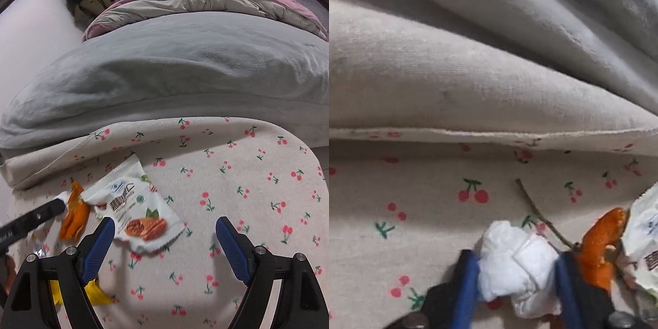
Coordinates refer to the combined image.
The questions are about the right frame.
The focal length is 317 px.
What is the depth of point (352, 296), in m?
0.107
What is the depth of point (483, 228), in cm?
14.3
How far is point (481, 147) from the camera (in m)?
0.158
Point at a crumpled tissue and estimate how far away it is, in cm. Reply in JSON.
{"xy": [517, 271], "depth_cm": 11.5}
